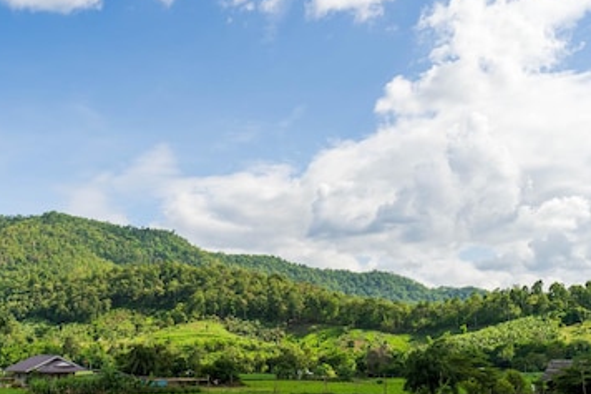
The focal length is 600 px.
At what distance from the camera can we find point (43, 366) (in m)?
72.8

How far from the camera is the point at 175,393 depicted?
6273 cm

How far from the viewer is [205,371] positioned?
76456 millimetres

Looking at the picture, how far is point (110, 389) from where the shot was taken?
195ft

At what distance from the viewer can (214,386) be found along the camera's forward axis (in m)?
71.8

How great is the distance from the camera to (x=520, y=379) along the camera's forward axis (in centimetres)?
6493

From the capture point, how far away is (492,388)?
2429 inches

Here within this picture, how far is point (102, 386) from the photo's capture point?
195 ft

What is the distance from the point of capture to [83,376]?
207ft

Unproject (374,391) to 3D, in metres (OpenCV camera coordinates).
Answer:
(8.38, 21.30, 66.22)
